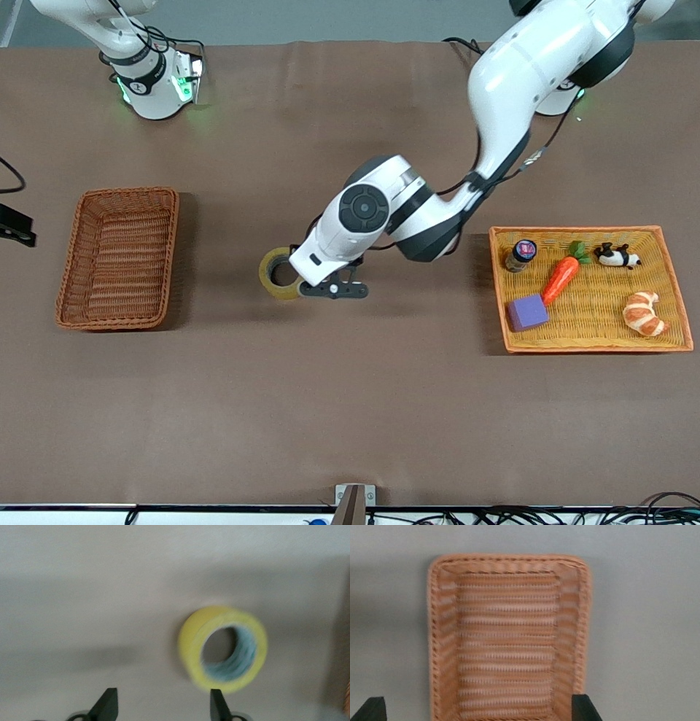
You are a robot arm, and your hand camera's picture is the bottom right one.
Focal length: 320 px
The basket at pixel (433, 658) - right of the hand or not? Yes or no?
No

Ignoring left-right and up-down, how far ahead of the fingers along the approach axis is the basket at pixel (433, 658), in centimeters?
33.5 centimeters

